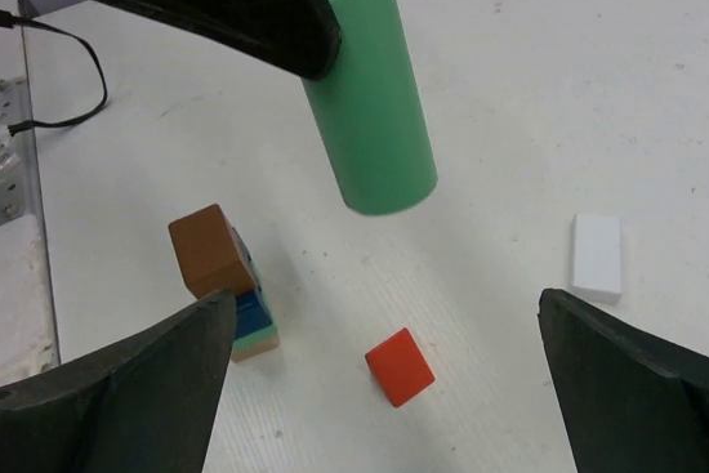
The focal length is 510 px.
Q: Suppose someone mistakenly exchanged the positions of the white block at 597,232 and the red square block at 400,367. Would the red square block at 400,367 end up on the left or right of the white block at 597,232 from this camera's view?
A: right
Q: Does the right side of the frame lie nearer to the white block at 597,232 than the left side does?
A: yes
Q: In a nearest-first ordering of the red square block at 400,367 and the green cylinder at 365,103 by distance from the camera, would placing the green cylinder at 365,103 first be wrong or correct?
A: correct
Q: If a second camera were placed far out along the first camera's view direction, facing back at it, which object would it see as more distant, the red square block at 400,367 or the green cylinder at 365,103?
A: the green cylinder
